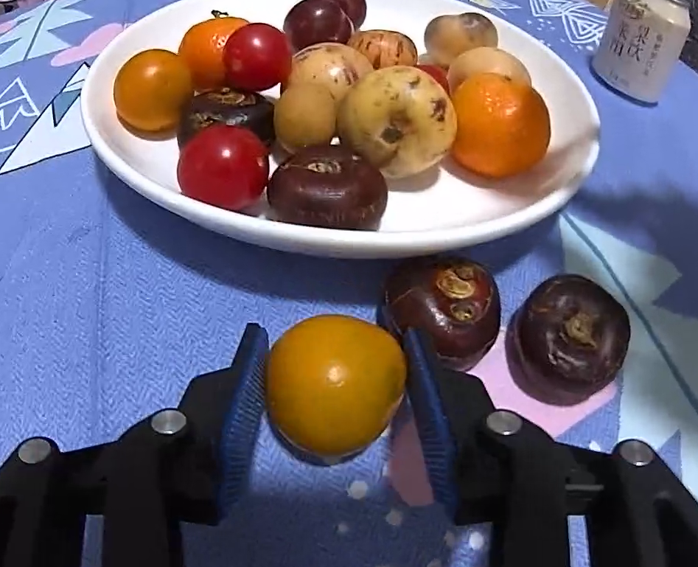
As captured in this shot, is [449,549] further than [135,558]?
Yes

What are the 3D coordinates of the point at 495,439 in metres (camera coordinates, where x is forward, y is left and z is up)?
(0.075, -0.026, -0.028)

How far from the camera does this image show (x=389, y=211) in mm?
174

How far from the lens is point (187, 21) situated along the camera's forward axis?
23.3 cm

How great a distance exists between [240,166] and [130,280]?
61 millimetres

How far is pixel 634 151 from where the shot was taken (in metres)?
0.237

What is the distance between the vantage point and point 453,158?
188mm

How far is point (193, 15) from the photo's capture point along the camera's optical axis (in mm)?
236

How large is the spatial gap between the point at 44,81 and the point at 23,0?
2.398 feet

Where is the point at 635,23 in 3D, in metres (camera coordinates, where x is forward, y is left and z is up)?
(0.235, -0.208, 0.176)

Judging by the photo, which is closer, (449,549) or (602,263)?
(449,549)

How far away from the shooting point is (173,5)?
0.744ft

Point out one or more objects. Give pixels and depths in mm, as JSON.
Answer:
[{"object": "orange fruit", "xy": [334, 385], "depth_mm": 103}, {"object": "plate", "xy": [489, 227], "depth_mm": 133}]

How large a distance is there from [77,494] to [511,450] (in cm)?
7.7

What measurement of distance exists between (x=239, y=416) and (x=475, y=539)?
8.0 centimetres

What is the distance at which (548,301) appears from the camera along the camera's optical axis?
0.457 ft

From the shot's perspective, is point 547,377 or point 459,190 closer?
point 547,377

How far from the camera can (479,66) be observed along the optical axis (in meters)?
0.202
